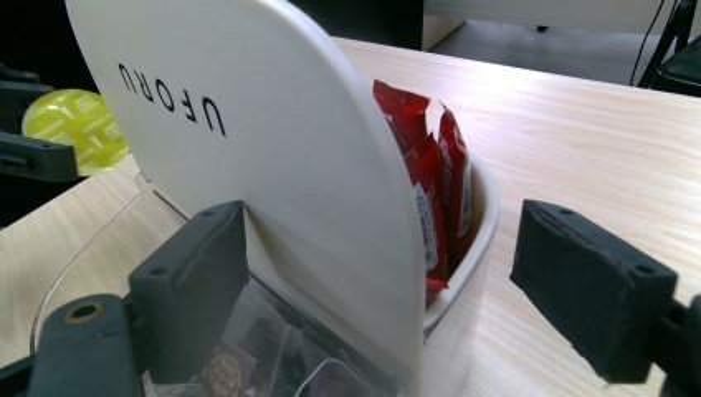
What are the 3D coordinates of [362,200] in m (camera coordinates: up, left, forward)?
(-0.001, -0.002, 0.065)

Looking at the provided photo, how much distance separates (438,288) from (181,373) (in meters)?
0.06

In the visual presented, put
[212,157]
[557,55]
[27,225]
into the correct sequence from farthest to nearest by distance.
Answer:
1. [557,55]
2. [27,225]
3. [212,157]

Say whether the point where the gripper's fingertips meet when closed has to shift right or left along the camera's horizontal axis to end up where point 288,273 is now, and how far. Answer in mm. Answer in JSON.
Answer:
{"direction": "left", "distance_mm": 27}

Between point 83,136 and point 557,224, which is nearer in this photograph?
point 557,224

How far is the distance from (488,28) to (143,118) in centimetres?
202.7

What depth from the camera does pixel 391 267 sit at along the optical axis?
0.06m

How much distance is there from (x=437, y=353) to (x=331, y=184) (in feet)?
0.23

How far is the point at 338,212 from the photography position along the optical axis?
6.2 cm

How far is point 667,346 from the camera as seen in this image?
60 mm

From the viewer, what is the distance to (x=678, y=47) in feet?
2.76

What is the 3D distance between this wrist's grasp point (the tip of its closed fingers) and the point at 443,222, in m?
0.02

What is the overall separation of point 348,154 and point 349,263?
0.02m

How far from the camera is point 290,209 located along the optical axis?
2.91 inches

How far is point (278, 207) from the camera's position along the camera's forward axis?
0.08m

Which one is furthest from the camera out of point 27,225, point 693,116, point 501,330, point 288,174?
point 27,225

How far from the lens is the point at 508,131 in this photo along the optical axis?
0.34m

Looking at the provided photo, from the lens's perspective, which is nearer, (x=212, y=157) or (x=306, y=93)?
(x=306, y=93)

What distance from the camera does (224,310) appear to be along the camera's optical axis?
7.7 cm

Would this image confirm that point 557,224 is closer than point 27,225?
Yes

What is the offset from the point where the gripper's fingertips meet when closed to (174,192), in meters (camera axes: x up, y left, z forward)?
(0.009, 0.079, 0.032)

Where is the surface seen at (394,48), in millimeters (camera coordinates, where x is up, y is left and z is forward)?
(216, -64, 519)

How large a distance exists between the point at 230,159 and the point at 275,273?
4.5 cm

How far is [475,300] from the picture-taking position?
12.1 centimetres

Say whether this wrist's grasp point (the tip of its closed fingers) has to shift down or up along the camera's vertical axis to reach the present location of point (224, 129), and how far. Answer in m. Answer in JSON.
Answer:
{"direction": "up", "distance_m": 0.021}

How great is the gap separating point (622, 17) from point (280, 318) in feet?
5.04

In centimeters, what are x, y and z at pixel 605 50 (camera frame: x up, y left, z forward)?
(59.3, -102.7, 143.1)
